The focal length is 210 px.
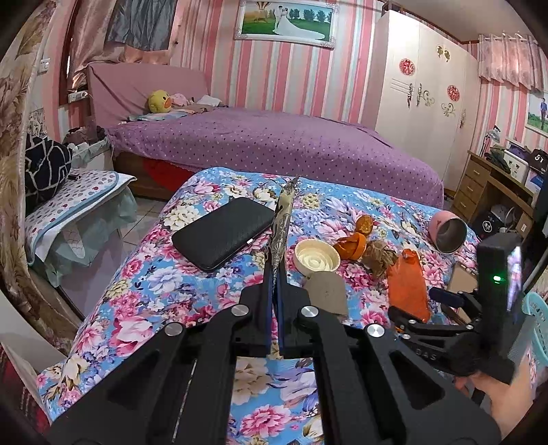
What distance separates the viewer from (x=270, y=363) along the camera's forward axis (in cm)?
15.5

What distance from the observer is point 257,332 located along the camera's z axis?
0.230 feet

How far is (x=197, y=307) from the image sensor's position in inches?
7.50

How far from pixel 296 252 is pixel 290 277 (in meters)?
0.033

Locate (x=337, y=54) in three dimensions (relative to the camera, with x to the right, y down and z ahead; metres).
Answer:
(0.845, -2.152, 2.080)

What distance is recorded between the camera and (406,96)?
1.753m

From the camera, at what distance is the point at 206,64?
230.1 cm

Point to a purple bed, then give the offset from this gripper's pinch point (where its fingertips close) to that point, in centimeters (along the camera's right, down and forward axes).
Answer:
(274, 140), offset (0.4, -40.0, 82.9)

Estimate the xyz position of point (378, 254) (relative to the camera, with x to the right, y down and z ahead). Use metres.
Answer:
(0.137, 0.047, 0.252)

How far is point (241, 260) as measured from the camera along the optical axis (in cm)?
25.8

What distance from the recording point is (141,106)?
1334 millimetres

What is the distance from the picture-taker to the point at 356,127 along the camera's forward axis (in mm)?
2021

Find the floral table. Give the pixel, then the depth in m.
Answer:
(144, 274), 0.210 m

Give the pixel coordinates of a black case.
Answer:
[223,233]

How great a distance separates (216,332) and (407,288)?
0.269 m

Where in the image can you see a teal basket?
(536,325)

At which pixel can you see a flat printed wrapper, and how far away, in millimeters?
(282, 219), 131 millimeters

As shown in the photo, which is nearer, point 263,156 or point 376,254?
point 376,254

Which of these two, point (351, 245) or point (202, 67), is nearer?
point (351, 245)

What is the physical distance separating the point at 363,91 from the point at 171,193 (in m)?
2.672

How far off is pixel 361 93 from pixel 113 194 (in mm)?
2960

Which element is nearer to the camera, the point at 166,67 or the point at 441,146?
the point at 166,67
